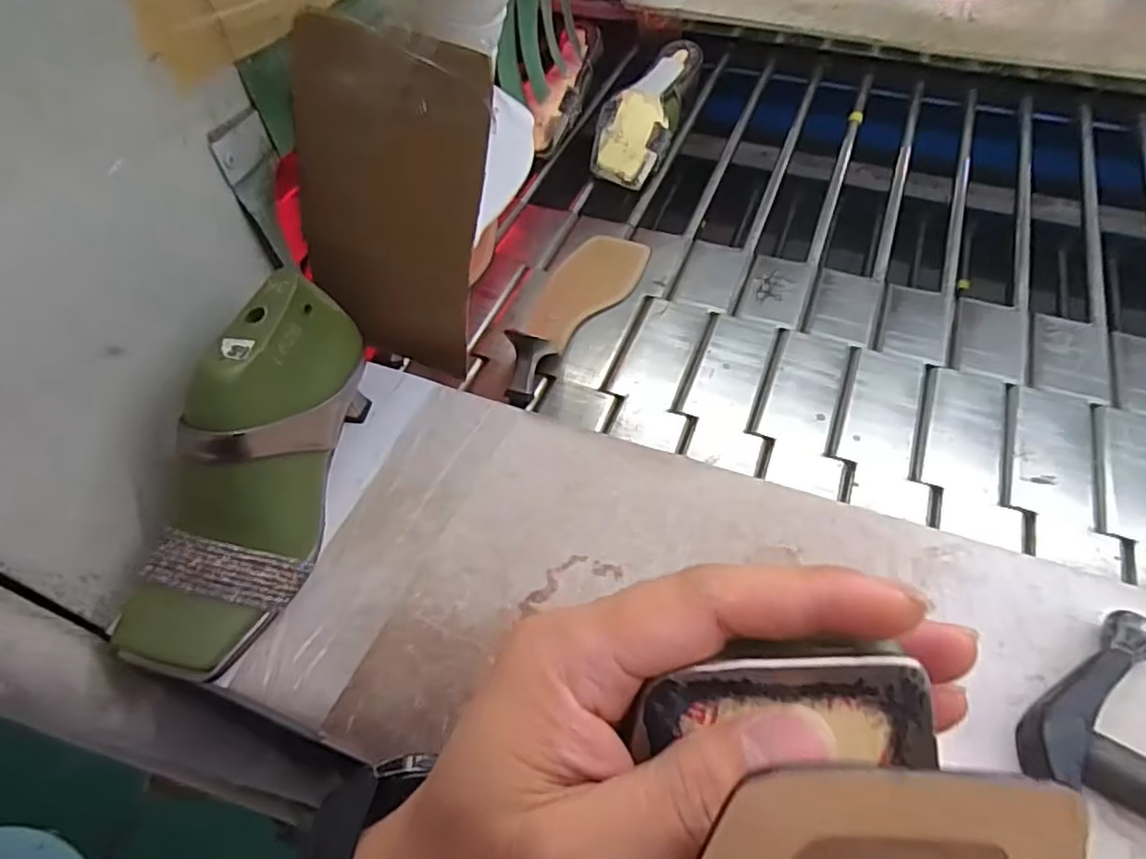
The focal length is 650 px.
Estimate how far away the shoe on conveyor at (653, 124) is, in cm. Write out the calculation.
Endpoints: (682, 39), (622, 187)
Actual span: about 18.8 cm
Span in the image = sqrt((682 - 622)^2 + (187 - 39)^2) = 160 px
Depth = focal length * actual span / span in the image = 650 * 18.8 / 160 = 76.4 cm
